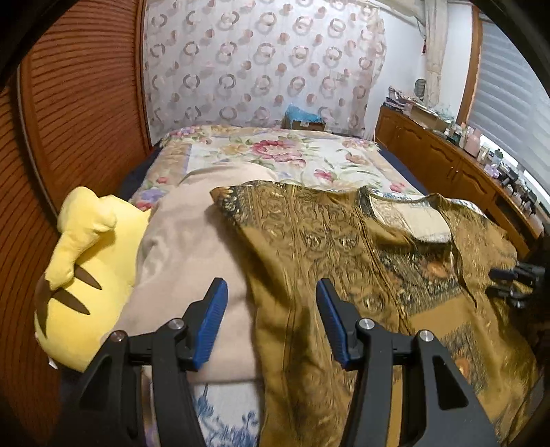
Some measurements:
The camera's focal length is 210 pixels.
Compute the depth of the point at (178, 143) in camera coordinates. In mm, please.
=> roughly 971 millimeters
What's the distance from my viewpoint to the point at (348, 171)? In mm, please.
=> roughly 963 millimeters
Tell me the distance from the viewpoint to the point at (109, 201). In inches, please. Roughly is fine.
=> roughly 13 inches
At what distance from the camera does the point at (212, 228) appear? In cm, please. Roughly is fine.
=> roughly 18 centimeters
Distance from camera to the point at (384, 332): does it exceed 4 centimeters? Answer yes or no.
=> yes
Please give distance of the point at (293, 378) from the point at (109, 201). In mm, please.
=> roughly 450 millimeters
